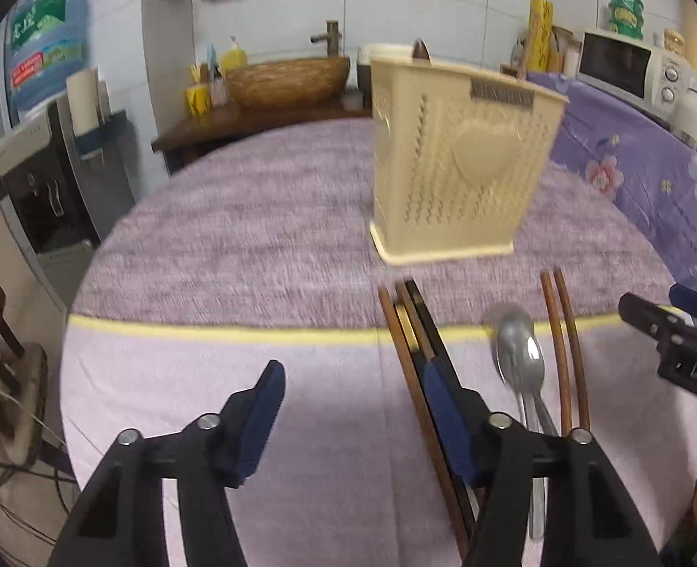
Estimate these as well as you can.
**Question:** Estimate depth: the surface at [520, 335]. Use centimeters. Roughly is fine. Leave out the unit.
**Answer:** 17

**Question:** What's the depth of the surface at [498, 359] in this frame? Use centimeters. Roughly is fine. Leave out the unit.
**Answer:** 17

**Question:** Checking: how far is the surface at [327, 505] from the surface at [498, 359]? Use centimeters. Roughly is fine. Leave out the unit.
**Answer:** 13

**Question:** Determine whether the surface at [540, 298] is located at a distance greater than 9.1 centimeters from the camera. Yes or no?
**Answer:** Yes

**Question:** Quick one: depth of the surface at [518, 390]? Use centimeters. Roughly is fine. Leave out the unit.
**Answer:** 15

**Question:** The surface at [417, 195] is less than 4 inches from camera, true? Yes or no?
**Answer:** No

